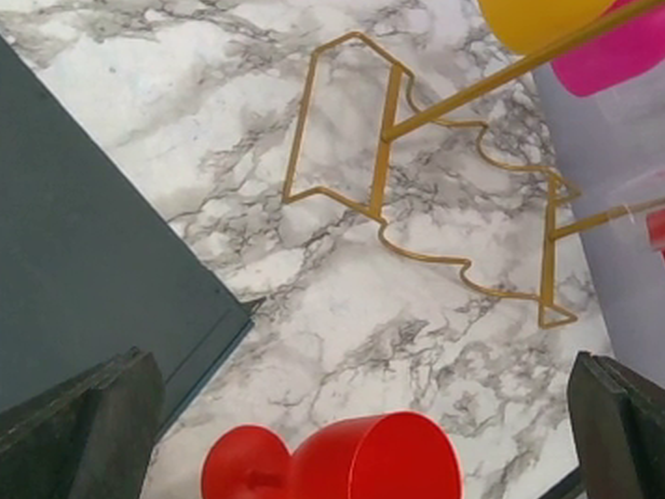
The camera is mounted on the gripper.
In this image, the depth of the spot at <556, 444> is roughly 74.5 centimeters.
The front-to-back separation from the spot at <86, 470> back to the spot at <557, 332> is 67.3 centimeters.
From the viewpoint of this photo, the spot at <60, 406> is 11.1 centimeters away.
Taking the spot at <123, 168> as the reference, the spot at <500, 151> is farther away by 28.1 centimeters.
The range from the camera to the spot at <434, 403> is 64.8 centimeters.
